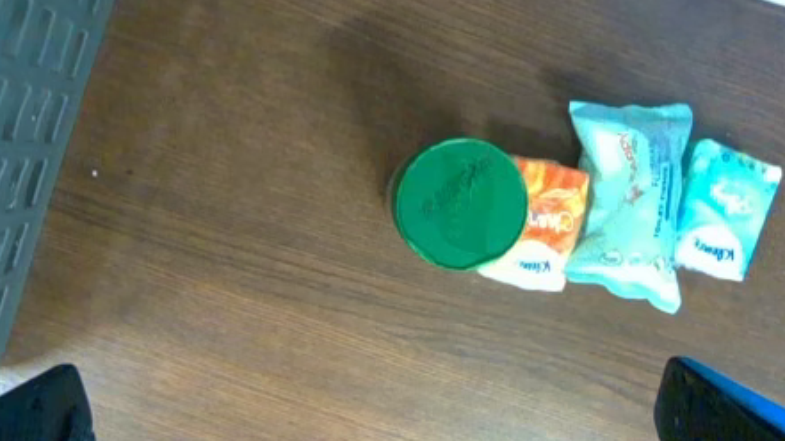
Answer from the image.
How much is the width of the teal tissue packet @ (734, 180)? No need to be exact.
2 inches
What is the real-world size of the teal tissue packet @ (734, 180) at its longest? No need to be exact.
3 inches
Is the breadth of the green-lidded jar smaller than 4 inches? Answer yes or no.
yes
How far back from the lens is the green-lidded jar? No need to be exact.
11 inches
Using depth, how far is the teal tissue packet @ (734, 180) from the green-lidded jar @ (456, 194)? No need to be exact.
7 inches
